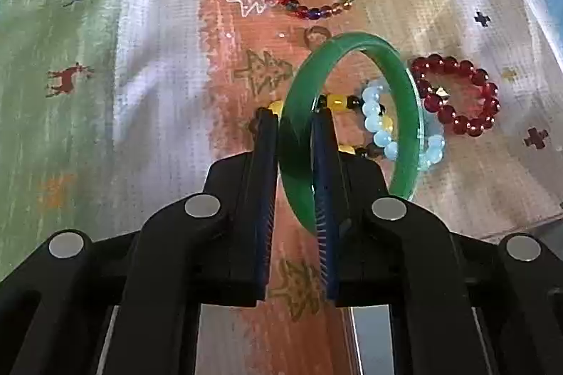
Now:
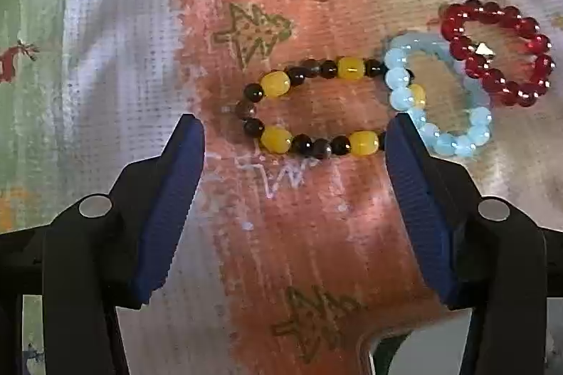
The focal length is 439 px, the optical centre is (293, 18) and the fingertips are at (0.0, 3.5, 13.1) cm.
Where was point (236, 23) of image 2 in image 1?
[251, 64]
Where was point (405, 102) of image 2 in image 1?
[376, 126]
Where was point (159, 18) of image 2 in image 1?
[192, 56]
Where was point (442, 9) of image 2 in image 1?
[410, 61]
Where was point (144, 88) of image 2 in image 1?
[180, 107]
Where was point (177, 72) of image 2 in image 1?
[205, 97]
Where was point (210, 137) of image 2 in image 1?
[228, 145]
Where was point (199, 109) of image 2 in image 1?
[222, 124]
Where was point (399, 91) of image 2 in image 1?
[372, 118]
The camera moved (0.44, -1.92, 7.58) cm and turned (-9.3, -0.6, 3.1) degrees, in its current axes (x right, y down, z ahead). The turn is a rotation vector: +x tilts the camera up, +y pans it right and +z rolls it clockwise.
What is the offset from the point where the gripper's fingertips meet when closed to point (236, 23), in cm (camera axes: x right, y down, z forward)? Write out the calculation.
Same point in image 1: (251, 64)
Lens distortion: small
Without the rotation = (251, 64) rotated by (9.3, 0.6, -3.1) degrees = (256, -5)
Parallax in y = -5 - 23 = -28 px
Pixels from centre = -5 - 18 = -23 px
Depth = (focal length * move down - pixels from centre * move ahead) / parallax = (439 * (-1.92) - (-23) * 7.58) / (-28) = (-842.88 - (-174.34)) / (-28) = -668.54 / (-28) = 23.9 cm
Right of the camera = (x - centre x) * depth / focal length = (236 - 293) * 23.9 / 439 = -3.1 cm
Down from the camera = (y - centre y) * depth / focal length = (23 - 18) * 23.9 / 439 = 0.3 cm
Offset = (right, down, depth) - fingertips = (-3.1, 0.3, 23.9) - (0.0, 3.5, 13.1) = (-3.1, -3.2, 10.8) cm
Is that point where the fingertips would close? no
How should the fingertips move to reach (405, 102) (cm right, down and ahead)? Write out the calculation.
Same point in image 1: (376, 126)
Lens distortion: small
Without the rotation = (376, 126) rotated by (9.3, 0.6, -3.1) degrees = (382, 48)
Parallax in y = 48 - 102 = -54 px
Pixels from centre = 48 - 18 = 30 px
Depth = (focal length * move down - pixels from centre * move ahead) / parallax = (439 * (-1.92) - 30 * 7.58) / (-54) = (-842.88 - 227.4) / (-54) = -1070.28 / (-54) = 19.8 cm
Right of the camera: about 5.2 cm
Down from the camera: about 3.9 cm
Offset = (right, down, depth) - fingertips = (5.2, 3.9, 19.8) - (0.0, 3.5, 13.1) = (5.2, 0.4, 6.7) cm
Is that point where the fingertips would close? no
